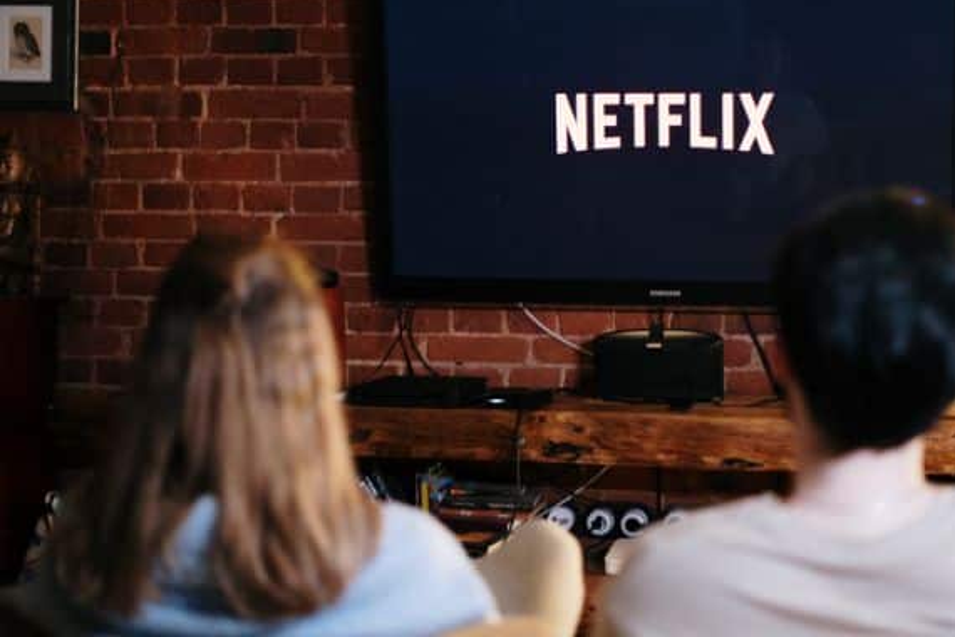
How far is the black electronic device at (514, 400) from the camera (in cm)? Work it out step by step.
Edges: (483, 398), (554, 398)
Actual size ≈ 18.0 cm
Size in the image = 554 - 483 = 71 px
Focal length ≈ 1440 px
Distance = focal length × actual size / size in the image = 1440 × 18.0 / 71 = 365.1 cm
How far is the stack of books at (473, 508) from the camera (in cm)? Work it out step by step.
Edges: (417, 479), (543, 501)
Actual size ≈ 32.8 cm
Size in the image = √((543 - 417)² + (501 - 479)²) = 128 px
Distance = focal length × actual size / size in the image = 1440 × 32.8 / 128 = 369.0 cm
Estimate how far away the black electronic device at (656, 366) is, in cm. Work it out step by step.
Edges: (588, 365), (723, 365)
Actual size ≈ 33.5 cm
Size in the image = 723 - 588 = 135 px
Distance = focal length × actual size / size in the image = 1440 × 33.5 / 135 = 357.3 cm
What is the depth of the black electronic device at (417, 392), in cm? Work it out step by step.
Edges: (347, 390), (488, 390)
Actual size ≈ 35.5 cm
Size in the image = 488 - 347 = 141 px
Distance = focal length × actual size / size in the image = 1440 × 35.5 / 141 = 362.6 cm
